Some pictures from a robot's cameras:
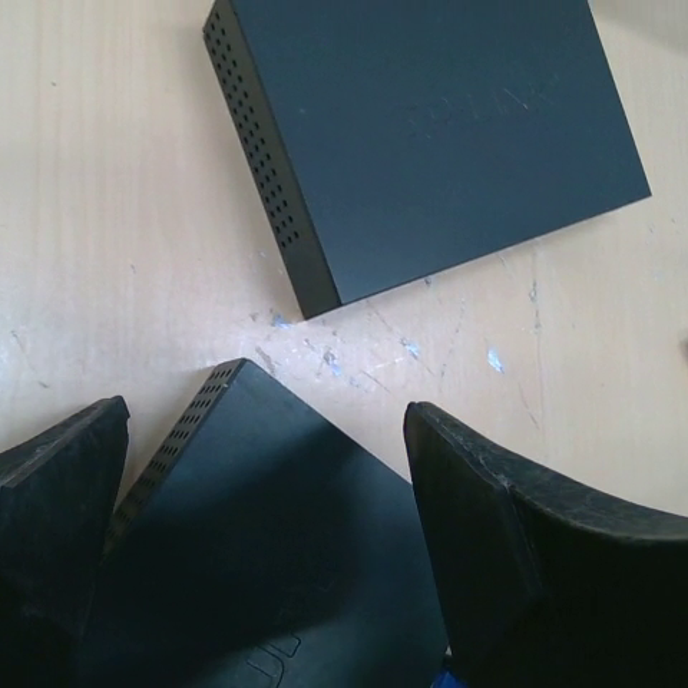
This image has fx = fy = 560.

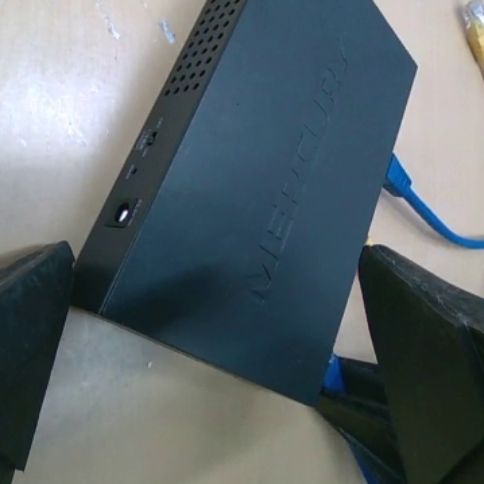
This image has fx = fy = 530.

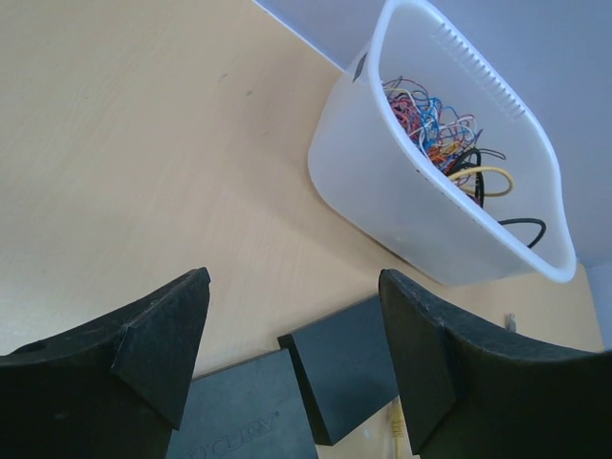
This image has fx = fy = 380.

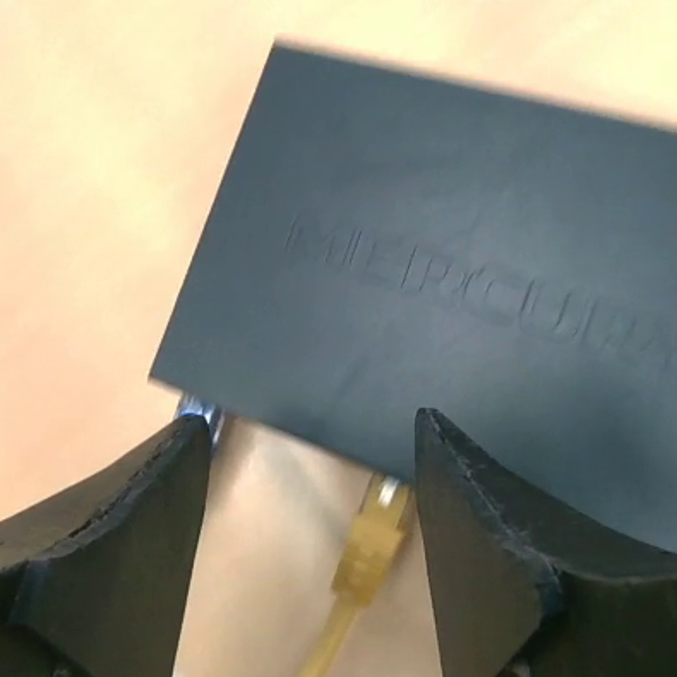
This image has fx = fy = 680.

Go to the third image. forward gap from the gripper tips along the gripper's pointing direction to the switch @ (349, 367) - 4 centimeters
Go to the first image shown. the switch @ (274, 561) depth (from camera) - 14 centimeters
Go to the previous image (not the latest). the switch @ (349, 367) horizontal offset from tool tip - right by 4 centimeters
